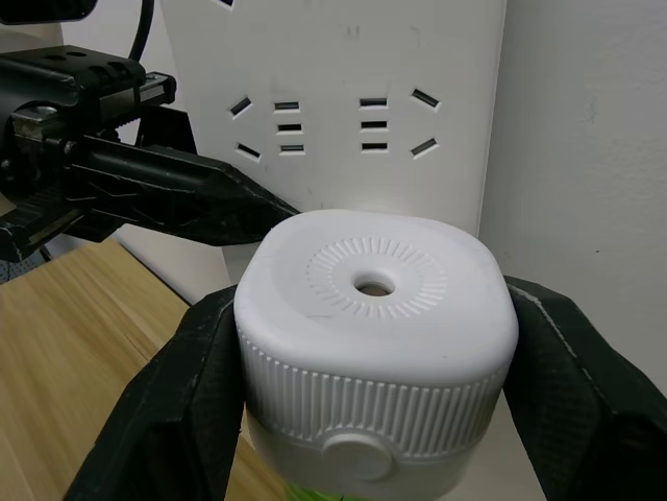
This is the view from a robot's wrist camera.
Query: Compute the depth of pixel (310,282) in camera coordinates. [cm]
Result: 8.5 centimetres.
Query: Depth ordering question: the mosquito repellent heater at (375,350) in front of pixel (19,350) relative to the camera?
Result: Yes.
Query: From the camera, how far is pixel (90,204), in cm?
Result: 12.8 centimetres.
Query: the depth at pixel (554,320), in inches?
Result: 2.9 inches.
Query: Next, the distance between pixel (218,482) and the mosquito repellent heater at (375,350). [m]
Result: 0.036 metres.
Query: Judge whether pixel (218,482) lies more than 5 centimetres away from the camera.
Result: Yes.
